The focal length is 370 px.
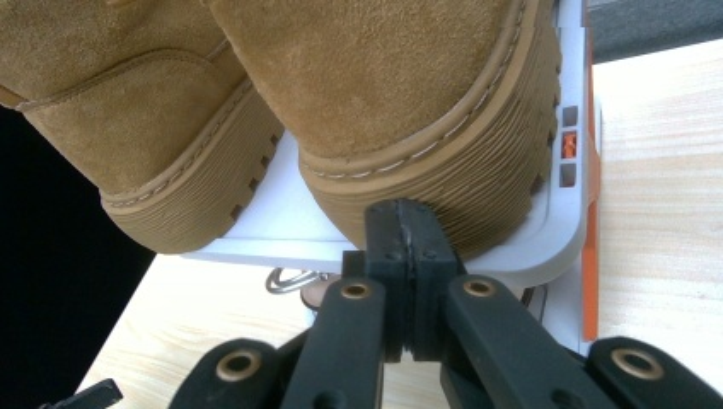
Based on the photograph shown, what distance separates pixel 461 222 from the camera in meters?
0.10

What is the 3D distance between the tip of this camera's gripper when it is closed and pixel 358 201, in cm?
1.7

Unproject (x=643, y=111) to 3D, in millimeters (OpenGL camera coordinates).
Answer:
(237, 79, -307)

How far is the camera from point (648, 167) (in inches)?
11.11

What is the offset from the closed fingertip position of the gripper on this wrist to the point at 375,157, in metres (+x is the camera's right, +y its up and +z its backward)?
(-0.004, 0.023, -0.005)

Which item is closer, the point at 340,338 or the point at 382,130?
the point at 340,338

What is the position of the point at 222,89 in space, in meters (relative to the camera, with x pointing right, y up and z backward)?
(-0.075, 0.064, -0.202)

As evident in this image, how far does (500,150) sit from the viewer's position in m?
0.11

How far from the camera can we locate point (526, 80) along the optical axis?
0.11m

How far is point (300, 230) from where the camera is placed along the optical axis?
6.87 inches

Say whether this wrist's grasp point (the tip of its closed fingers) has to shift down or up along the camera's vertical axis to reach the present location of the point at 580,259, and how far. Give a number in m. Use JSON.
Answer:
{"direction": "down", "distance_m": 0.031}

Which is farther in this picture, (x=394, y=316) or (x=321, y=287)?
(x=321, y=287)

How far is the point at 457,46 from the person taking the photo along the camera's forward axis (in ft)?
0.33

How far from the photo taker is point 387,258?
8.0 cm

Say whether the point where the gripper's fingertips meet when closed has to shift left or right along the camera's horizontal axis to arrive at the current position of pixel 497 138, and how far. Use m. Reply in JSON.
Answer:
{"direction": "right", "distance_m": 0.031}

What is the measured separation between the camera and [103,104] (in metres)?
0.16

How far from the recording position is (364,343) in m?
0.06

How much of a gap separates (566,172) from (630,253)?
189mm

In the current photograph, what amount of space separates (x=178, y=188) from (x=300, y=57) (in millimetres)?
115

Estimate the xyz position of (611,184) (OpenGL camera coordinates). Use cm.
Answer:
(19.8, 1.6, -29.0)

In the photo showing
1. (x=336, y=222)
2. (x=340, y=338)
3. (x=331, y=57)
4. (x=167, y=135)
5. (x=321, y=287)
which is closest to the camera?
(x=340, y=338)

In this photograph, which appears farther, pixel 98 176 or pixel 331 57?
pixel 98 176

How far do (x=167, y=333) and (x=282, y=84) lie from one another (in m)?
0.46

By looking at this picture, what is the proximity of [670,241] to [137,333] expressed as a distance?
1.918 ft

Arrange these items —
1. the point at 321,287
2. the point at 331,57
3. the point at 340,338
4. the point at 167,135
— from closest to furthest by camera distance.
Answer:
the point at 340,338 → the point at 331,57 → the point at 167,135 → the point at 321,287

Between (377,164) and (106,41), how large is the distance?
0.13m
